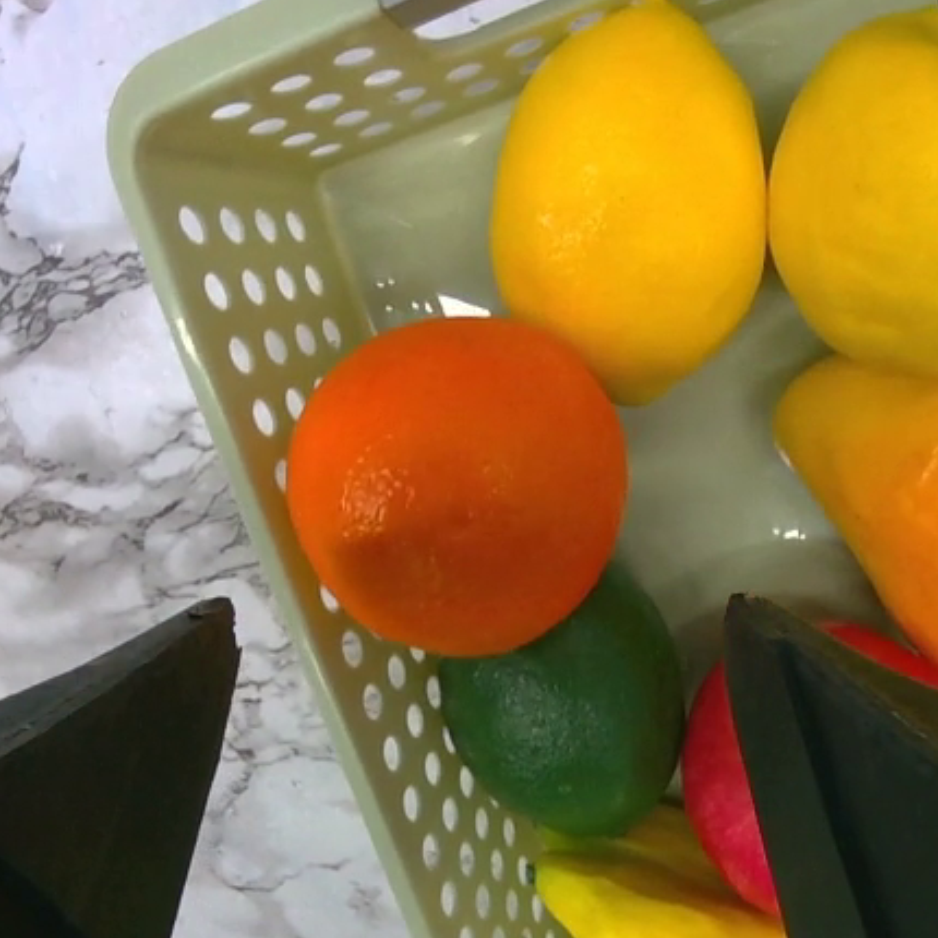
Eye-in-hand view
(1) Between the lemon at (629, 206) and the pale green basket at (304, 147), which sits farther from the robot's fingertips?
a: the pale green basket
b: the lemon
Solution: a: the pale green basket
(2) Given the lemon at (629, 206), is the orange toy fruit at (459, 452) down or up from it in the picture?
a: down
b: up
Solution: a: down
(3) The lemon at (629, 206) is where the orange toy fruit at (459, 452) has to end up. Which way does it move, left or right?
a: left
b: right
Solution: b: right
